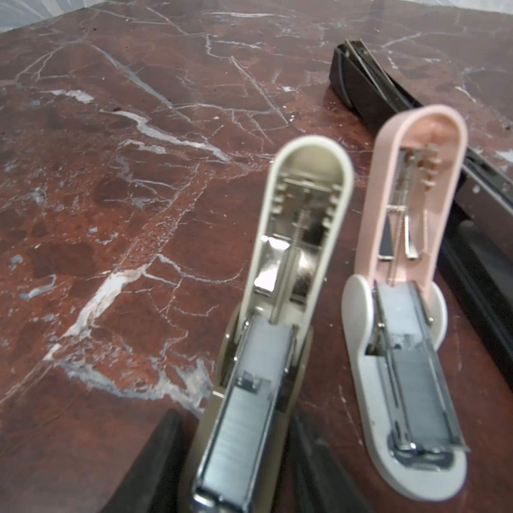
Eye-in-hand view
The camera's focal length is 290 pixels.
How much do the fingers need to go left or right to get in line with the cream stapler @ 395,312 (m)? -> right by 0.060
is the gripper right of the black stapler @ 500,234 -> no
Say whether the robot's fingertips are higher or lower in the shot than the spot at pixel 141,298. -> lower
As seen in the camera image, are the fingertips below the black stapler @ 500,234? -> yes
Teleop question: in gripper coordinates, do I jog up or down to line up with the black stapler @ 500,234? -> up
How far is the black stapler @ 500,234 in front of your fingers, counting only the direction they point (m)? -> 0.048
